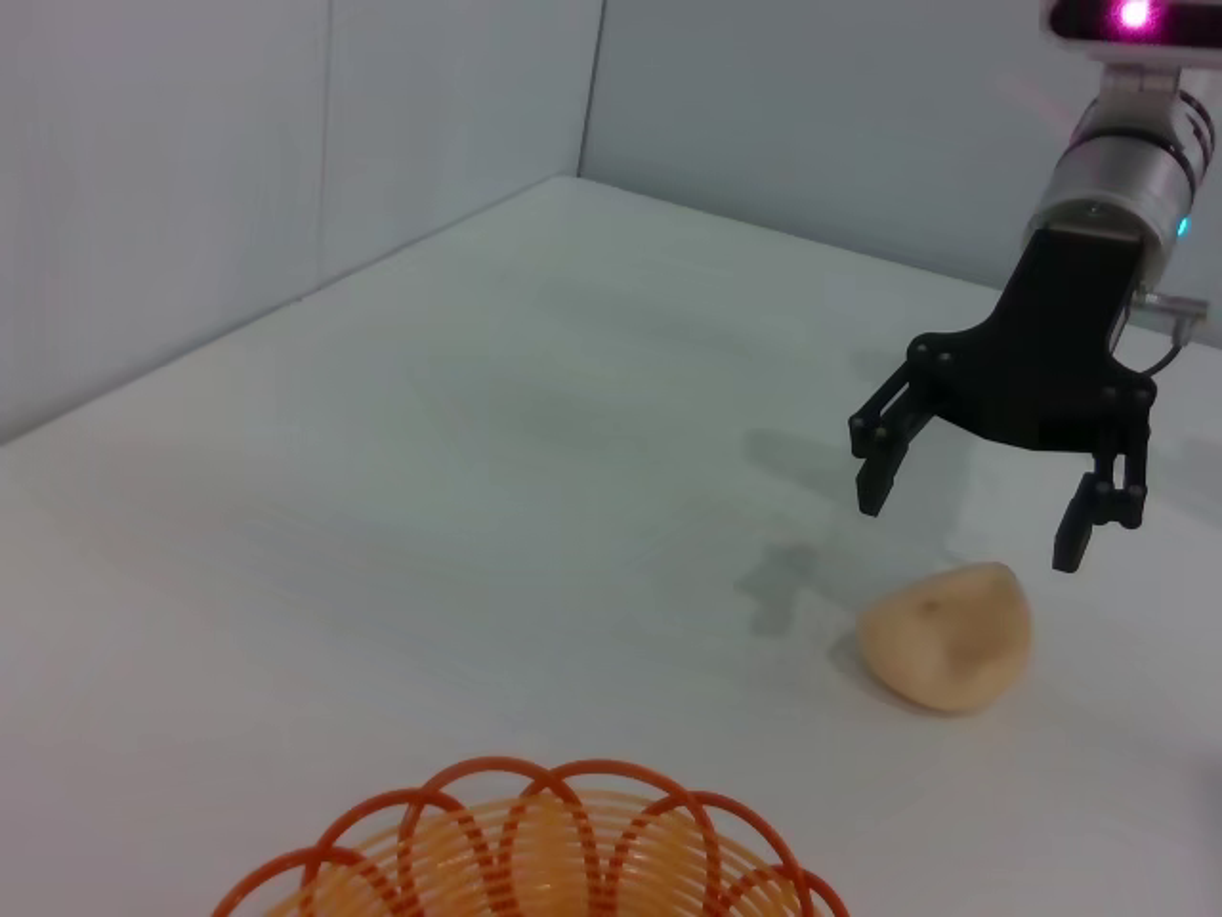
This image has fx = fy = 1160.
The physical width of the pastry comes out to six centimetres.
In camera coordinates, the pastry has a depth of forty-three centimetres.
